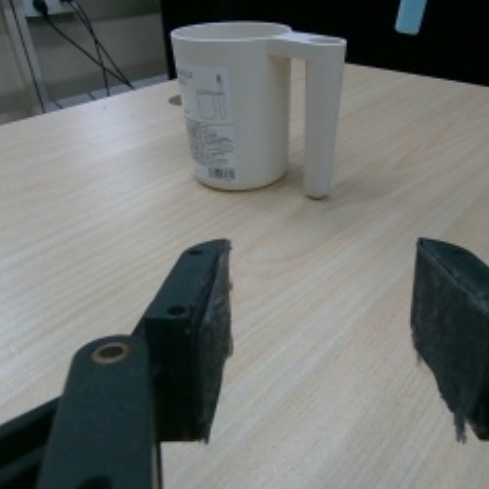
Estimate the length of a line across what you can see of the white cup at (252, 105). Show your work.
Actual span ≈ 11.5 cm
Opposite edges: (245, 188), (260, 24)
Span in pixels = √((260 − 245)² + (188 − 24)²) = 165 px
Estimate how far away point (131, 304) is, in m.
0.214
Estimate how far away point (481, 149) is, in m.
0.376
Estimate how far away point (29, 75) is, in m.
1.459
